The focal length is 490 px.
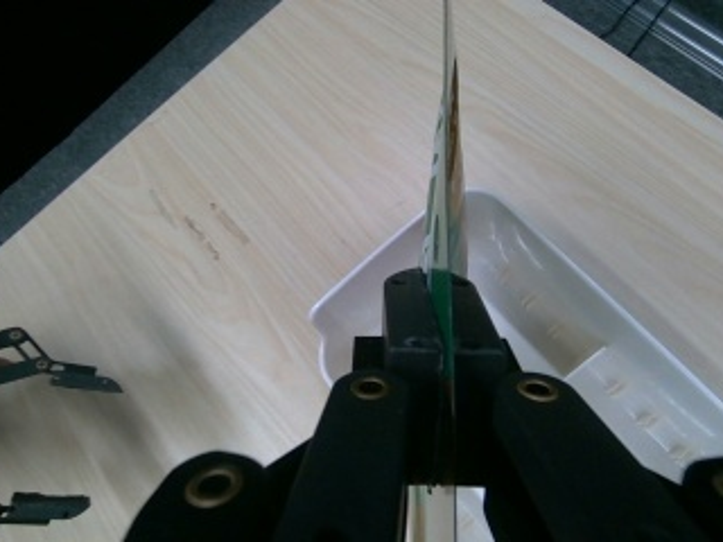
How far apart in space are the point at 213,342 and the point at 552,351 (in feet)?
0.805

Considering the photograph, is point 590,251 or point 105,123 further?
point 105,123

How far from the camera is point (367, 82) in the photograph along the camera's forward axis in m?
0.413

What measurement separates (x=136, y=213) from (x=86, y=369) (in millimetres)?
160

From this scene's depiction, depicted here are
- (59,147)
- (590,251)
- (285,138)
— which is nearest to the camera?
(590,251)

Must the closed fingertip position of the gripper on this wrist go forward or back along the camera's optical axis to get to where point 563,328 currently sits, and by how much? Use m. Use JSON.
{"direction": "forward", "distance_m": 0.194}

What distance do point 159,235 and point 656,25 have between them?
46.95 inches

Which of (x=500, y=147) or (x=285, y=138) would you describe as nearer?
(x=500, y=147)

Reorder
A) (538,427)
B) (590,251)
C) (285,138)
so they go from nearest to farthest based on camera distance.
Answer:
(538,427), (590,251), (285,138)

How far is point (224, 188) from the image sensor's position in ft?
1.355

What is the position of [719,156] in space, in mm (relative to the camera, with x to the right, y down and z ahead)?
(254, -81, 339)

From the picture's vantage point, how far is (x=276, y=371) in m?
0.361

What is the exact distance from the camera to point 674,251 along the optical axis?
32.8cm

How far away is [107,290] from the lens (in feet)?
1.347

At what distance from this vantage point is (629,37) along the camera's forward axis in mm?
1091

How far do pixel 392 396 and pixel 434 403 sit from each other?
13mm

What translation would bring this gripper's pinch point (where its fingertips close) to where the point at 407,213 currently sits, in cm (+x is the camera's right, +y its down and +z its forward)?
(2.4, -5.0, 26.1)

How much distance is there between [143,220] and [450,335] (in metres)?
0.398

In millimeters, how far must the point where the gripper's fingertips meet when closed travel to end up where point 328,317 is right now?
178

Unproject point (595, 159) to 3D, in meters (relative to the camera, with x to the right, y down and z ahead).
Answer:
(0.172, -0.082, 0.356)

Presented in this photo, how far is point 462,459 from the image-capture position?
7.6 centimetres

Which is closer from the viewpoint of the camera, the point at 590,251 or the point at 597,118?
the point at 590,251

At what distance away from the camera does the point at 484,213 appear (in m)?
0.287

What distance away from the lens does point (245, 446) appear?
1.151 feet

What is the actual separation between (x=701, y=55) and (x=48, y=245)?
126.7 centimetres

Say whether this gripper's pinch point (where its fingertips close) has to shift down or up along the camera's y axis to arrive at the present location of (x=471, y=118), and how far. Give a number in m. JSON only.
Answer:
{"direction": "up", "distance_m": 0.127}

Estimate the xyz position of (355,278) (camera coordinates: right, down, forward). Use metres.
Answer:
(-0.003, 0.004, 0.273)
